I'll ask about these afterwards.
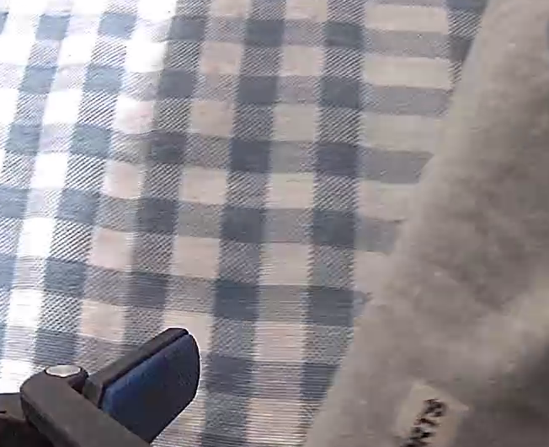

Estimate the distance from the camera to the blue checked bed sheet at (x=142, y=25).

About 0.195m

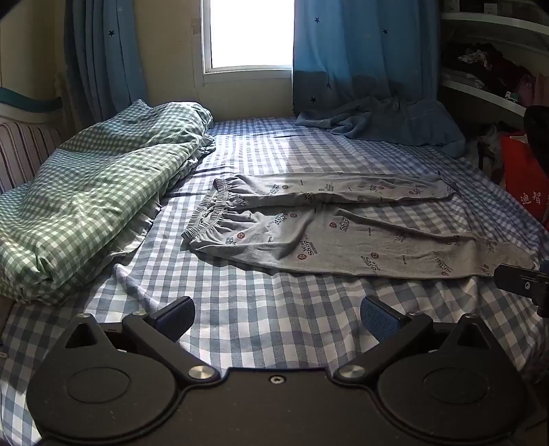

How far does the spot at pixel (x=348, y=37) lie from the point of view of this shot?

About 1.087m

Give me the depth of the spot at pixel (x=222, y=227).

About 0.547m

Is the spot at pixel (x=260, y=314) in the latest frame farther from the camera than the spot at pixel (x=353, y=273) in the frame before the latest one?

Yes

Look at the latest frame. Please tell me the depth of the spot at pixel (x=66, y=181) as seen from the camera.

About 0.505m

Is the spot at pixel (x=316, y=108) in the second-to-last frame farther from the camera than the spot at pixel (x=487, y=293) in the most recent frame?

No

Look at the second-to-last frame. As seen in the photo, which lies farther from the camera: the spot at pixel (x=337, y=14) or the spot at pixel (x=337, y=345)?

The spot at pixel (x=337, y=14)

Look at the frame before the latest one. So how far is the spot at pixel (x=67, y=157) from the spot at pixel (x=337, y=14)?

About 0.095m

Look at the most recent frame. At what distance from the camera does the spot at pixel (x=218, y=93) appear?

About 1.228m

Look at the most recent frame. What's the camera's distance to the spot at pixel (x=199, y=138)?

About 0.829m

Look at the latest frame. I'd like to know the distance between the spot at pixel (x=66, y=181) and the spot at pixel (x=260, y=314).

About 0.614m

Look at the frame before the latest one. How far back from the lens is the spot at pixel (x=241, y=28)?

About 0.192m

